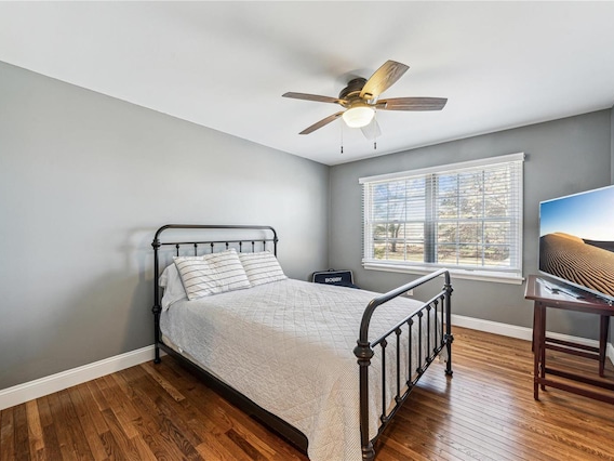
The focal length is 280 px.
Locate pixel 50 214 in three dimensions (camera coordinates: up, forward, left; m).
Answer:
(0.12, 2.09, 1.98)

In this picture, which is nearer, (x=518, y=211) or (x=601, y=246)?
(x=601, y=246)

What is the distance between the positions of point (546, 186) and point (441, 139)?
1232 mm

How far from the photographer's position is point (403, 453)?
157cm

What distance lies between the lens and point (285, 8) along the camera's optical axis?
1.47 meters

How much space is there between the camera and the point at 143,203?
8.57ft

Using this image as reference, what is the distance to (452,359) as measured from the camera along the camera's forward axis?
8.97 feet

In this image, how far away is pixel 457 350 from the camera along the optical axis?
2920 mm

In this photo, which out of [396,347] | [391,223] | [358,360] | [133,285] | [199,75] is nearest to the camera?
[358,360]

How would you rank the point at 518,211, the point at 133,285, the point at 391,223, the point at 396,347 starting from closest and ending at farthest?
the point at 396,347, the point at 133,285, the point at 518,211, the point at 391,223

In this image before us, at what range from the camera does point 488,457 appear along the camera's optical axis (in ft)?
5.11

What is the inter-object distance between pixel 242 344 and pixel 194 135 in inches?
90.9

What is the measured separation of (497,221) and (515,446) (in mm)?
2449

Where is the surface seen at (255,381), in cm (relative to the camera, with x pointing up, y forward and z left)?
(-89, 164, 31)

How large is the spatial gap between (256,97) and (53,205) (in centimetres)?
183

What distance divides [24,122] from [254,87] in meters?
1.71

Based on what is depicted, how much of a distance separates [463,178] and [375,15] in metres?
2.67

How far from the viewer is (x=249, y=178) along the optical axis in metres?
3.61

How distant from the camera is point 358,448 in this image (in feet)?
4.16

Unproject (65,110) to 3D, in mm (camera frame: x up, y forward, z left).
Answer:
(958, 2178, 1937)

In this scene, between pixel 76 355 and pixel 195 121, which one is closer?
pixel 76 355

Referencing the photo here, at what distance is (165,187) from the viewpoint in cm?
278

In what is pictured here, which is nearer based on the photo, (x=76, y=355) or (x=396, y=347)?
(x=396, y=347)
